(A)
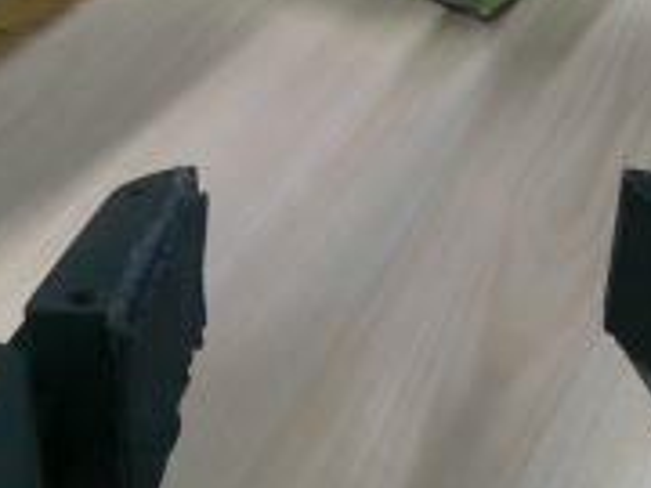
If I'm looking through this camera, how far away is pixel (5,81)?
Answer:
24.1 cm from the camera.
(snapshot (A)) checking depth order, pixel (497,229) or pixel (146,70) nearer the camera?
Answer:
pixel (497,229)
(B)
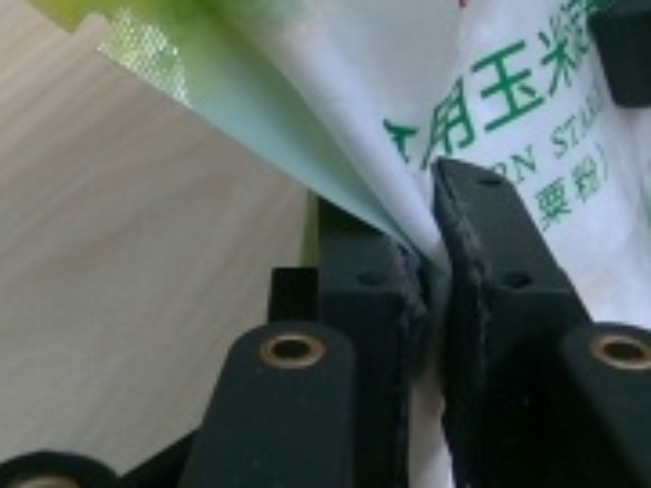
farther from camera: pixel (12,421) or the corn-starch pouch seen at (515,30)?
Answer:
Pixel (12,421) is the farther one.
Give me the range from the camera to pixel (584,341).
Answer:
Its depth is about 7.2 cm.
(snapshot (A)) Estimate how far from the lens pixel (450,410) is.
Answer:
It's roughly 17.5 cm from the lens.
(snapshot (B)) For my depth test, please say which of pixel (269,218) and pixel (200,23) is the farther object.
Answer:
Pixel (269,218).
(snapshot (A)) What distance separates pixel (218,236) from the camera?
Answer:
Around 20.4 cm.
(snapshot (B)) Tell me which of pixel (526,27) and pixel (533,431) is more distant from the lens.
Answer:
It's pixel (526,27).
